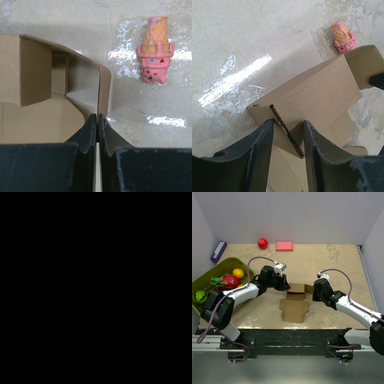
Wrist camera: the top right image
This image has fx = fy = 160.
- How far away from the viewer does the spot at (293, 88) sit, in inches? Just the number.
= 5.7
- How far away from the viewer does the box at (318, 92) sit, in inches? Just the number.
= 6.2
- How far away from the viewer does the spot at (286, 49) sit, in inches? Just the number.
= 10.3
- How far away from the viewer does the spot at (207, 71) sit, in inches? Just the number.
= 8.3
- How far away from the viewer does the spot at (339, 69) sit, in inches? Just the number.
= 6.8
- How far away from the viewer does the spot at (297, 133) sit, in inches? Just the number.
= 5.6
